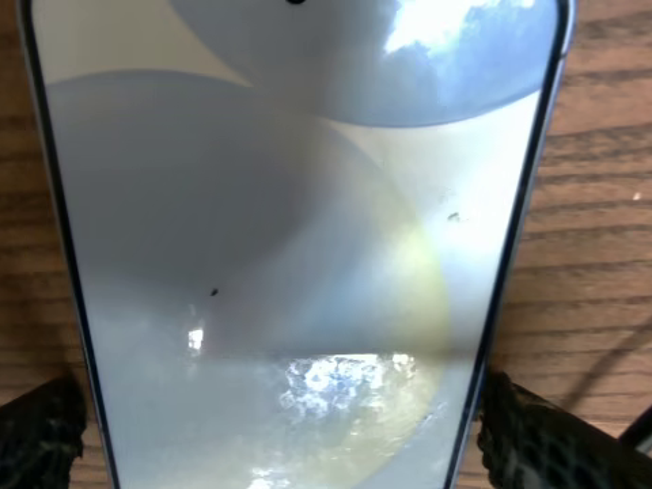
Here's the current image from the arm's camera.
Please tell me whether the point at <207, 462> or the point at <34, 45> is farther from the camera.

the point at <207, 462>

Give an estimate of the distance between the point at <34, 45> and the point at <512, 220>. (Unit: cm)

approximately 8.3 cm

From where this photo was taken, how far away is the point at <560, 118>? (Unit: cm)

approximately 7.7 cm

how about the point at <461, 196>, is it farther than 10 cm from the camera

no

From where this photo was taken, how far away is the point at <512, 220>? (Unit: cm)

approximately 8.2 cm

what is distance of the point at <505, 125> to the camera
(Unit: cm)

approximately 7.4 cm

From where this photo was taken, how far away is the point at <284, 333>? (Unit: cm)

approximately 8.5 cm

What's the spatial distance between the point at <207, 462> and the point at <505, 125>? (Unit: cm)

approximately 9.1 cm

